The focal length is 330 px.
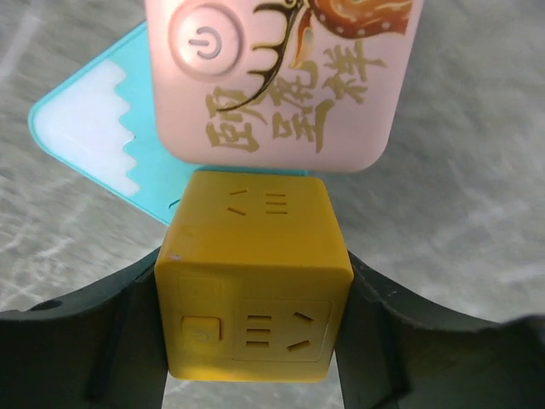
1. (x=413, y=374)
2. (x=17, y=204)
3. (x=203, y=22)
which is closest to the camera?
(x=413, y=374)

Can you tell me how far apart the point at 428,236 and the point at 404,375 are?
13.6cm

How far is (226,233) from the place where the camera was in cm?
10.8

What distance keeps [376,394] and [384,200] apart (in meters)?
0.116

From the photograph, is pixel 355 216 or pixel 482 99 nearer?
pixel 482 99

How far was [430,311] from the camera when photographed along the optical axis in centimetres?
7.5

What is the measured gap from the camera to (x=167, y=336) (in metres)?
0.108

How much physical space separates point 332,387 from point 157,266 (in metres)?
0.216

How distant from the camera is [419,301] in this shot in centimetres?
8.3

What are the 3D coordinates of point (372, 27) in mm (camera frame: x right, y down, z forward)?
(29, -51, 94)

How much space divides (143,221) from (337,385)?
188 mm

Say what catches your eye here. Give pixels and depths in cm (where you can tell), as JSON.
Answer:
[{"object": "yellow cube socket", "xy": [253, 290], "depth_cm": 10.0}, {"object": "pink cube", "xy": [281, 77]}]

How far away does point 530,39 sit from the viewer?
137mm

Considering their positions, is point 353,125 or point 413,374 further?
point 353,125

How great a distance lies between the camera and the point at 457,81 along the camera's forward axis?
0.485 feet

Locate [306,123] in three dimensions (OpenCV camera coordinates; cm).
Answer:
(1.1, -2.7, 10.8)

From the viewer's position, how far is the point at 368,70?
9.9cm

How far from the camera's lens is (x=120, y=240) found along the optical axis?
22.1 centimetres
